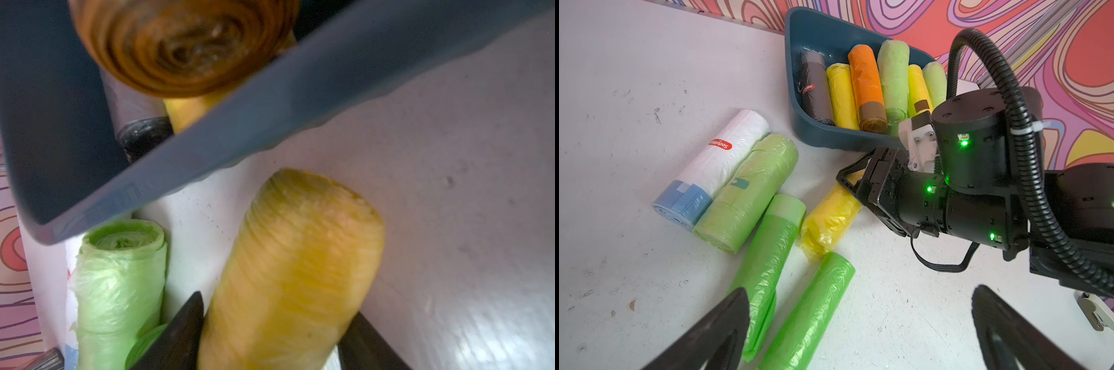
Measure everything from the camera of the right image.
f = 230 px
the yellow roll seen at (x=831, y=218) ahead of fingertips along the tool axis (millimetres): 153
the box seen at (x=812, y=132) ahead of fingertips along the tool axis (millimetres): 237
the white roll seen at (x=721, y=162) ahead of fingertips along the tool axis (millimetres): 167
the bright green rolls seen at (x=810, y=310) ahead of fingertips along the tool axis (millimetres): 83
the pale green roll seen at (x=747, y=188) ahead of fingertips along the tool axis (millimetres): 147
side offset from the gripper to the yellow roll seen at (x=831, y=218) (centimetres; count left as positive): 3.2
